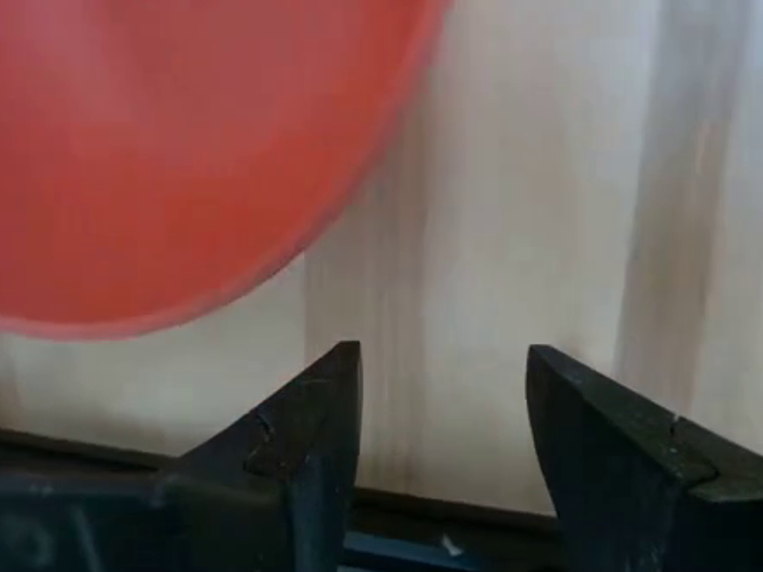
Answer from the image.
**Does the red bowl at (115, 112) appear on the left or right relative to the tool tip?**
left

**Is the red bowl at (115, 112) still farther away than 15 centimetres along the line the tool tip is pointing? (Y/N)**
N

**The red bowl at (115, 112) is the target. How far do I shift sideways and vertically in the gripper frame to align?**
left by 8.6 centimetres, then up by 4.3 centimetres

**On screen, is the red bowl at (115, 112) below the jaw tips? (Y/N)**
N

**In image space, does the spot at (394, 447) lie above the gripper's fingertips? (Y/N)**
N

